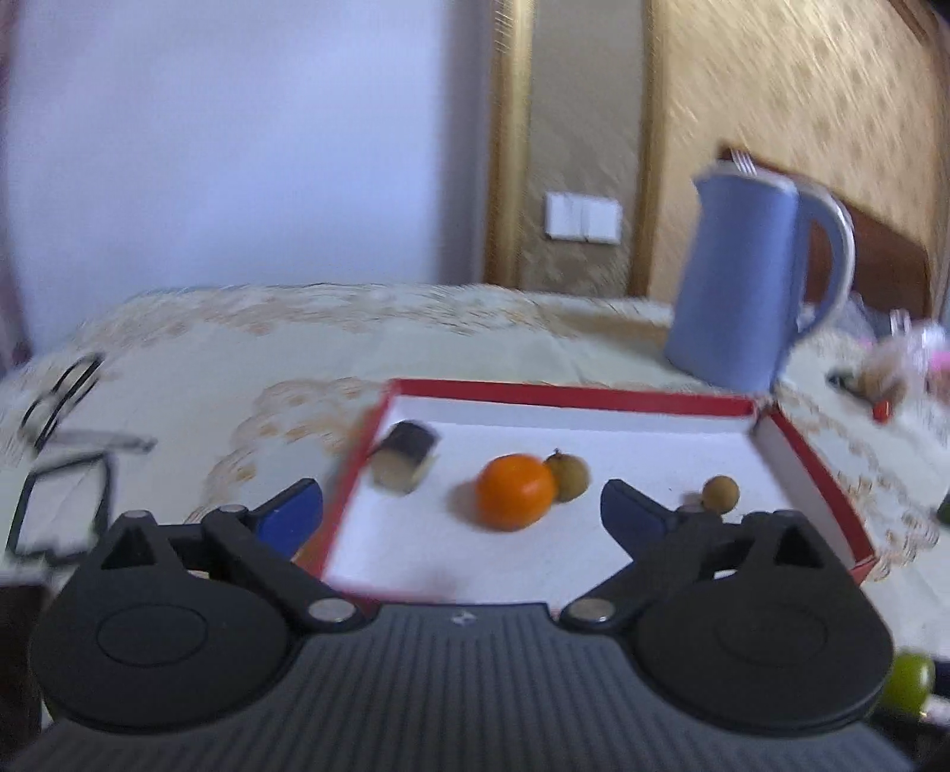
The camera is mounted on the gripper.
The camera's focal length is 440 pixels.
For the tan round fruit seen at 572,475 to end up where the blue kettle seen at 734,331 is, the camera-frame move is 8.4 inches to the right, 4.1 inches up and 5.4 inches forward.
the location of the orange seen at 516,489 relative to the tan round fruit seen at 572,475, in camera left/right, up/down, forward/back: 1.4 inches to the left, 0.0 inches down and 0.9 inches back
